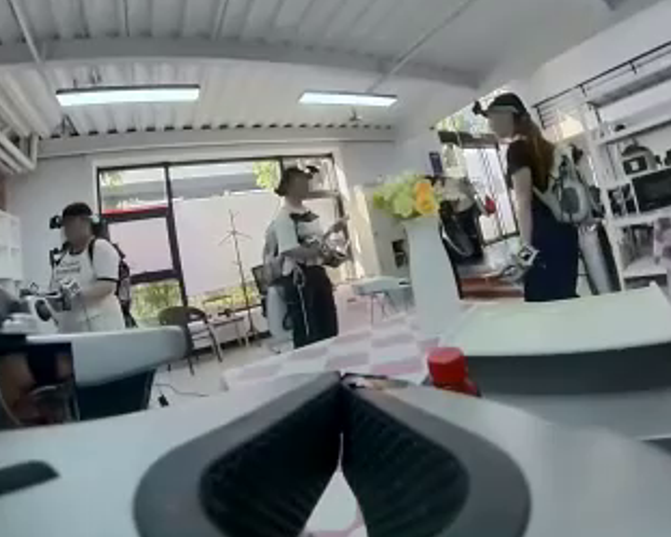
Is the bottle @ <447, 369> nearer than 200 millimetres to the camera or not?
no
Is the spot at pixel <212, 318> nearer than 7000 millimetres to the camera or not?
yes
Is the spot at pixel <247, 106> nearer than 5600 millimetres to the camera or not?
yes
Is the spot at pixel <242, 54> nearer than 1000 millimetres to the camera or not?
no
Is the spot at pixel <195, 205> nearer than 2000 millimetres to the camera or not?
no
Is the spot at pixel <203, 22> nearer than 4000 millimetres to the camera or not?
yes
